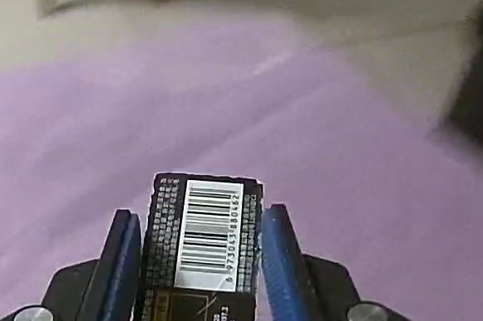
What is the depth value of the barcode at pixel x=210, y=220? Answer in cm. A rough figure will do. In this image, the depth of the barcode at pixel x=210, y=220 is roughly 12 cm.
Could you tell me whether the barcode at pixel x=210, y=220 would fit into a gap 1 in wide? Yep.
